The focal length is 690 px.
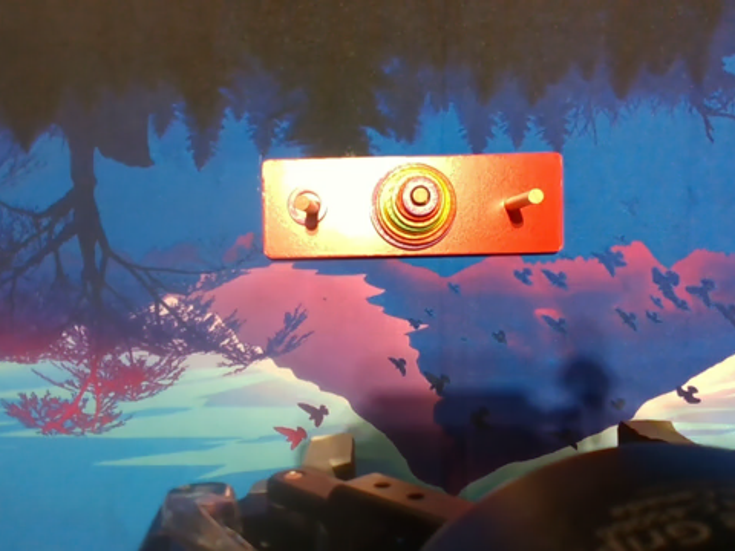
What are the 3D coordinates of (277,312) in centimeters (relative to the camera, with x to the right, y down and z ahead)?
(-5.5, 2.3, 42.3)

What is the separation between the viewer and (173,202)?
16.62 inches

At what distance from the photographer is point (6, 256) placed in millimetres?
422

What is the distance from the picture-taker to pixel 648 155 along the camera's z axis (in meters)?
0.423

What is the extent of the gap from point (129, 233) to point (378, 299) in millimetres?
157

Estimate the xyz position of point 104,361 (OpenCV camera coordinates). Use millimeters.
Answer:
(-160, 53, 423)

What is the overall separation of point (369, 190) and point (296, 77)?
83 millimetres

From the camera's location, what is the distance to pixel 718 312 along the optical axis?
0.425 metres

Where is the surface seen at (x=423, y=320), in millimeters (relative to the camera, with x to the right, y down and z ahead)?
(34, 28, 424)

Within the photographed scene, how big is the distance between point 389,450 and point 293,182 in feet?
0.569

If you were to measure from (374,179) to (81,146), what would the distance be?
0.587ft

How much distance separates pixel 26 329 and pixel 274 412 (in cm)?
15.9

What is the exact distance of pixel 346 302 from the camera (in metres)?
0.424

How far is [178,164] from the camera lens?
42.2cm

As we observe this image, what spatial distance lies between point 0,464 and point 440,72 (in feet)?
1.177

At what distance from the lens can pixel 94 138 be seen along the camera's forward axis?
1.382 feet

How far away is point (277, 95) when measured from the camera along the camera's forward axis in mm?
421

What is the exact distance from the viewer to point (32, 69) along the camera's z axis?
16.52 inches
